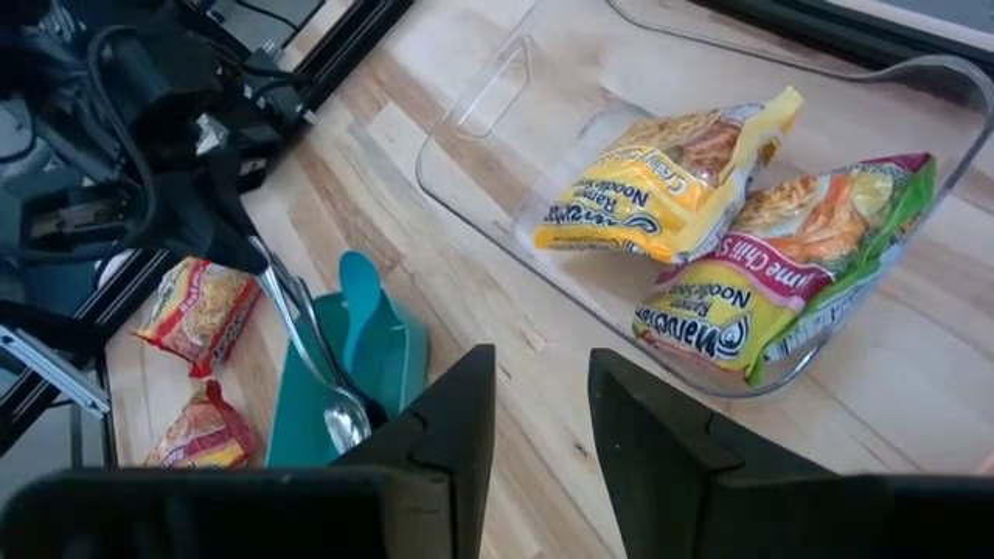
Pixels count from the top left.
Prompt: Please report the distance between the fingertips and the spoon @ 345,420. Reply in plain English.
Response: The spoon @ 345,420 sits 321 mm from the gripper's fingertips.

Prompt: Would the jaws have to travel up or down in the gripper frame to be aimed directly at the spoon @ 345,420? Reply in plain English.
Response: In the end effector's frame, pointing straight at the spoon @ 345,420 requires the gripper to move down.

